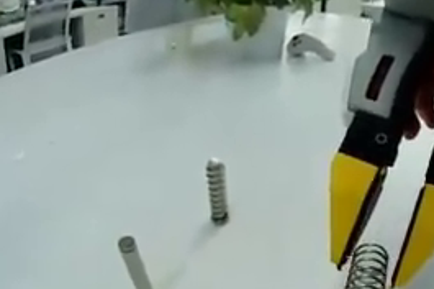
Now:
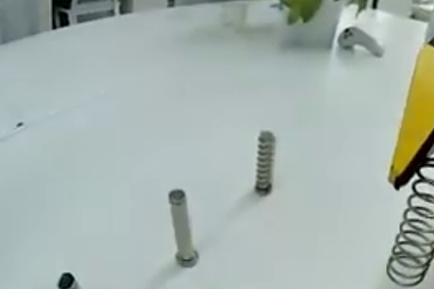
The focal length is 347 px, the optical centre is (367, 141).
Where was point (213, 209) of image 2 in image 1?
[171, 247]
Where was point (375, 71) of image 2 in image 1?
[326, 77]
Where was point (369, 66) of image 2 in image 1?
[320, 72]
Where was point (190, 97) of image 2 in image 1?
[141, 129]
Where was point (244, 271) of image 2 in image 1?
out of view
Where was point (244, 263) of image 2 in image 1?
out of view
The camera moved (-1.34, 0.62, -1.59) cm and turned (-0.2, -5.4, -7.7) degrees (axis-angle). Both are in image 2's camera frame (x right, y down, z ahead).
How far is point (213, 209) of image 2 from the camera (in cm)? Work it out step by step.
Same point in image 1: (171, 247)
Lens distortion: too large to triangulate
Estimated depth ≈ 26.0 cm
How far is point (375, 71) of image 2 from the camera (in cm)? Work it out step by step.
Same point in image 1: (326, 77)
Lens distortion: small
Corrected for the turn = (326, 77) rotated by (0.2, 5.4, 7.7) degrees = (368, 73)
Parallax in x = 368 − 375 = -7 px, too small to triangulate
Estimated depth ≈ 71.2 cm
